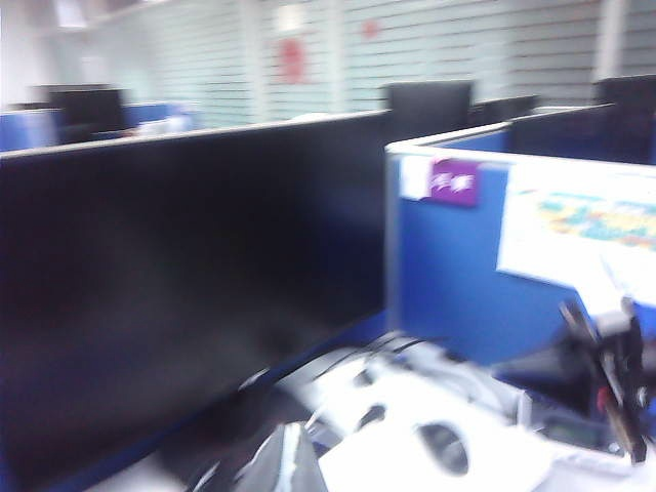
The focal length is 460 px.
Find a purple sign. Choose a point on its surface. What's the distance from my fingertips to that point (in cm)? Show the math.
Where the fingertips would meet: pixel (291, 433), depth: about 9.5 cm
Purple sign: pixel (454, 176), depth: about 87.8 cm
Forward = object depth - fingertip depth = 87.8 - 9.5 = 78.3 cm
Right of the fingertips: about 23.1 cm
Down from the fingertips: about -17.1 cm
Distance = sqrt(forward^2 + right^2 + down^2) = sqrt(78.3^2 + 23.1^2 + (-17.1)^2) = 83.4 cm
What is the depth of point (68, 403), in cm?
50.2
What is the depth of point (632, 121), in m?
1.394
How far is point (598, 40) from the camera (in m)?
1.533
